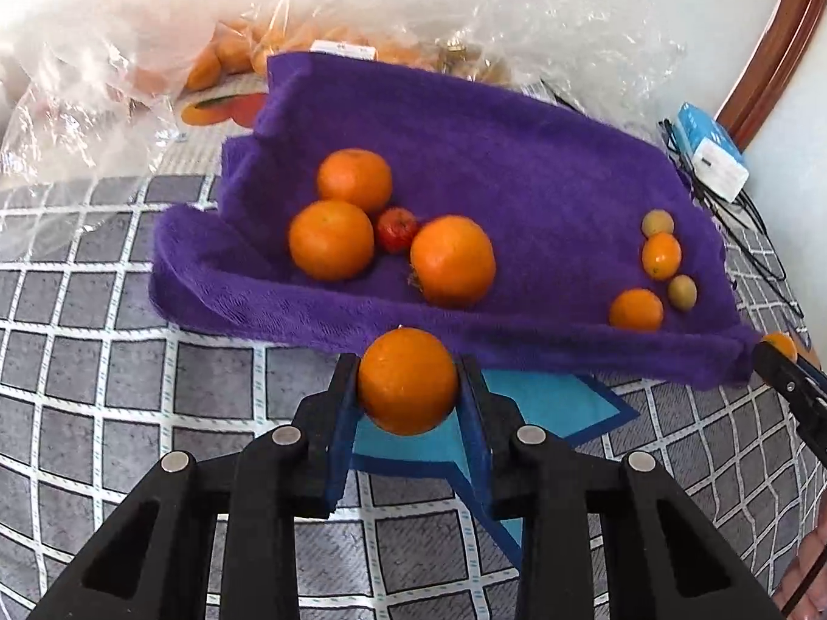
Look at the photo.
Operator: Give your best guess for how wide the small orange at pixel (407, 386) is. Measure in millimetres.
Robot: 30 mm.
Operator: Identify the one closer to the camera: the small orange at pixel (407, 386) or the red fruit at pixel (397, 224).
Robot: The small orange.
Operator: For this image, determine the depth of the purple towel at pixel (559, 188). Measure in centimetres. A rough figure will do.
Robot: 26 cm.
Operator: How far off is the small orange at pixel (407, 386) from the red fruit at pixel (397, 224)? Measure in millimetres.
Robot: 101 mm.
